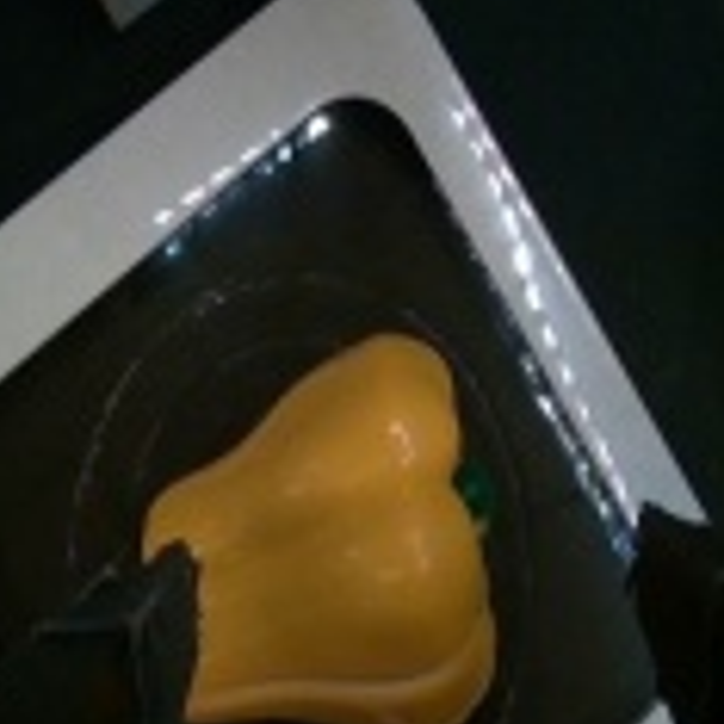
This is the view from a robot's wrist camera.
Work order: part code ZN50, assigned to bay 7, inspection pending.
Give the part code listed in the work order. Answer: ZN50
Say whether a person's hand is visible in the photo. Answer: No, there is no hand in view.
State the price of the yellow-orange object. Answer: I can't tell its price from the photo.
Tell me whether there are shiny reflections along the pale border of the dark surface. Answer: Yes, bright spots of reflected light run along the border.
The squash at x=331, y=547 is how far from the camera (mm)? Answer: approximately 181 millimetres
